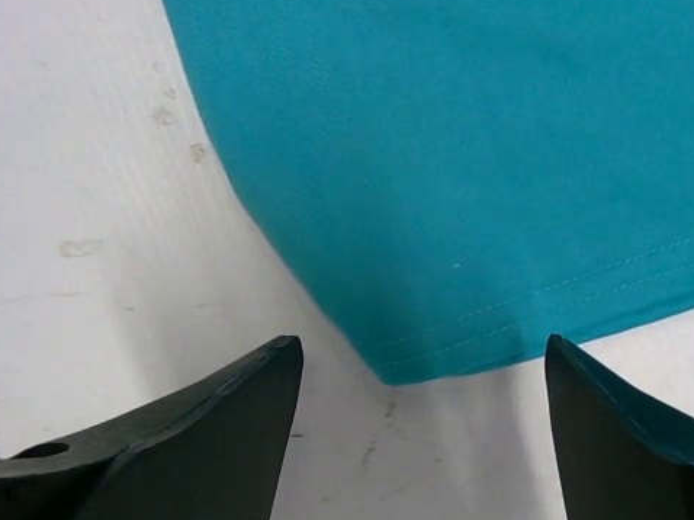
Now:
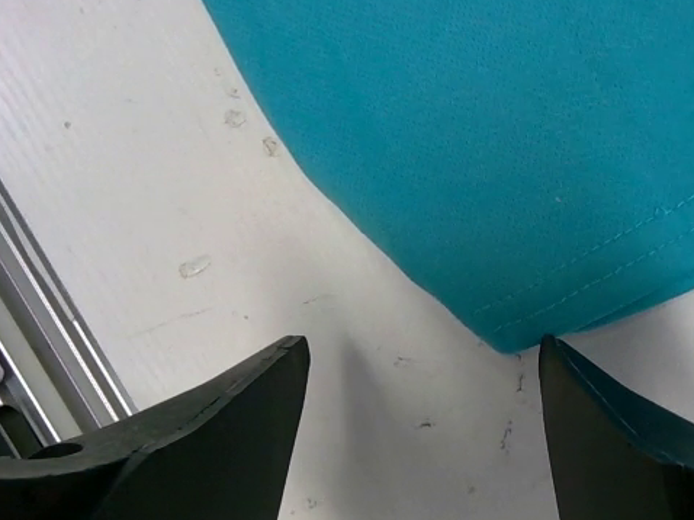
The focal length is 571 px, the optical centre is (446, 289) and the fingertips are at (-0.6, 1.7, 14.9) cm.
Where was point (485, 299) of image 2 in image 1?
[384, 338]
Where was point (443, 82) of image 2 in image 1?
[380, 143]
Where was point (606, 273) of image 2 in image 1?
[483, 333]
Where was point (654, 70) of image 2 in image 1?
[547, 182]
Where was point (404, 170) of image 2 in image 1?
[332, 211]
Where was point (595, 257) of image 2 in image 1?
[477, 319]
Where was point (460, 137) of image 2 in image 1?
[388, 194]
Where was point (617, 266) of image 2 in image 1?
[493, 329]
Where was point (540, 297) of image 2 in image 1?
[430, 343]
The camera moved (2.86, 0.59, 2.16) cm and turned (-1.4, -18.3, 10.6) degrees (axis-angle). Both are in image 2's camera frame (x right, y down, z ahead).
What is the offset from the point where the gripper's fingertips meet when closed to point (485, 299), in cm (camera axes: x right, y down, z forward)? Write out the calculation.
Same point in image 1: (384, 338)
Lens distortion: small
With the camera's turn undone = (384, 338) rotated by (1.4, 18.3, -10.6) degrees = (576, 318)
Shift in x = 576 − 485 = 91 px
Pixels from centre = 576 − 446 = 130 px
Depth = (focal length × move right − pixels from centre × move ahead) / shift = (571 × 2.86 − 130 × 2.16) / 91 = (1633.06 − 280.8) / 91 = 1352.26 / 91 = 14.9 cm
Right of the camera = (x − centre x) × depth / focal length = (485 − 446) × 14.9 / 571 = 1.0 cm
Down from the camera = (y − centre y) × depth / focal length = (299 − 289) × 14.9 / 571 = 0.3 cm
From the fingertips = (right, down, depth) − fingertips = (1.0, 0.3, 14.9) − (-0.6, 1.7, 14.9) = (1.6, -1.4, 0.0) cm
Between the fingers? maybe
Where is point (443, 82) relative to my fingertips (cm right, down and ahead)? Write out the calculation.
Same point in image 1: (380, 143)
Lens distortion: small
With the camera's turn undone = (380, 143) rotated by (1.4, 18.3, -10.6) degrees = (536, 125)
Shift in x = 536 − 443 = 93 px
Pixels from centre = 536 − 446 = 90 px
Depth = (focal length × move right − pixels from centre × move ahead) / shift = (571 × 2.86 − 90 × 2.16) / 93 = (1633.06 − 194.4) / 93 = 1438.66 / 93 = 15.5 cm
Right of the camera = (x − centre x) × depth / focal length = (443 − 446) × 15.5 / 571 = -0.1 cm
Down from the camera = (y − centre y) × depth / focal length = (82 − 289) × 15.5 / 571 = -5.6 cm
From the fingertips = (right, down, depth) − fingertips = (-0.1, -5.6, 15.5) − (-0.6, 1.7, 14.9) = (0.5, -7.3, 0.6) cm
Between the fingers? no
